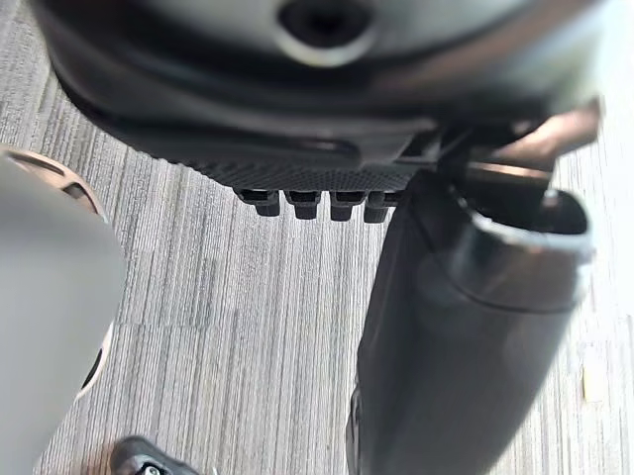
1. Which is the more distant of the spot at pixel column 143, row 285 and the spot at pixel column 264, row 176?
spot at pixel column 143, row 285
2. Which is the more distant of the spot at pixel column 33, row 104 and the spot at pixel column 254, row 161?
spot at pixel column 33, row 104
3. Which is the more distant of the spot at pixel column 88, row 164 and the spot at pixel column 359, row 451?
spot at pixel column 88, row 164
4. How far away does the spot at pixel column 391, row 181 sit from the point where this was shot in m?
0.070
